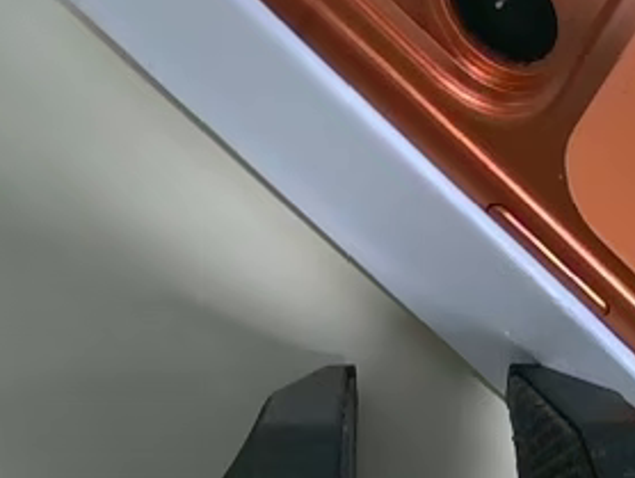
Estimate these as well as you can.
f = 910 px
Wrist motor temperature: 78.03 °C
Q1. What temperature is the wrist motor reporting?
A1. The wrist motor is reporting 78.03 °C.

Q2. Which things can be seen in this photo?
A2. Two dark gripper fingers, a pale-edged object with a copper phone design, and a pale surface.

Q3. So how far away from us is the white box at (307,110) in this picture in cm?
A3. 9.4

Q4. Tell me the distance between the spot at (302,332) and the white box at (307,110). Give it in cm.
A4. 2.6

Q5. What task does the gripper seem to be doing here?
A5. It seems to be reaching for or handling the object with the pale edge.

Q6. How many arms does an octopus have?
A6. An octopus has eight arms.

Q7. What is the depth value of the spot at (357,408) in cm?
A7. 9.8

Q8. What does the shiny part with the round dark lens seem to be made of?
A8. It seems to be made of metal, or something with a metallic finish.

